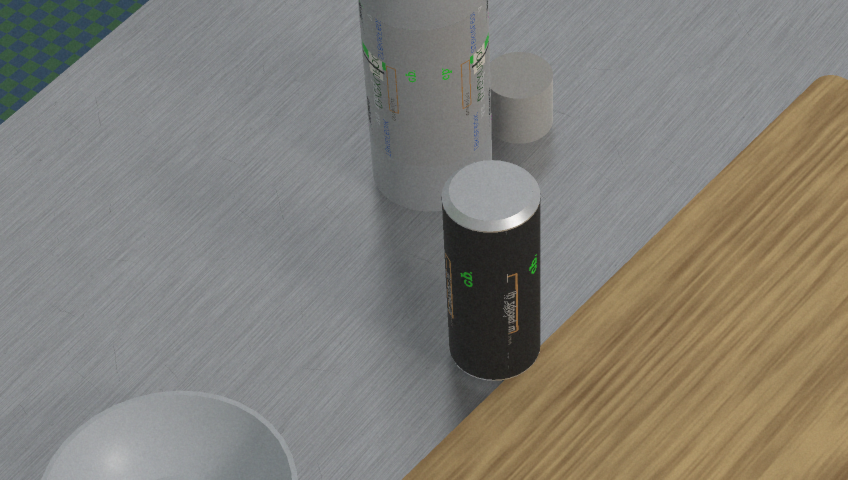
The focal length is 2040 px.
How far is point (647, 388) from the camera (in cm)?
116.9
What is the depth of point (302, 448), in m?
1.15
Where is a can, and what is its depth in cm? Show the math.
Location: (493, 268)
Edges: (445, 270), (540, 270)
Size in the image = 540 - 445 = 95 px
Physical size ≈ 5.2 cm
Depth = focal length · physical size / size in the image = 2040 · 5.2 / 95 = 111.7 cm
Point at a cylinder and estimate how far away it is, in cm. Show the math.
Location: (521, 97)
Edges: (521, 52), (521, 143)
Size in the image = 143 - 52 = 91 px
Physical size ≈ 5.8 cm
Depth = focal length · physical size / size in the image = 2040 · 5.8 / 91 = 130.0 cm
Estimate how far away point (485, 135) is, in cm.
125.2
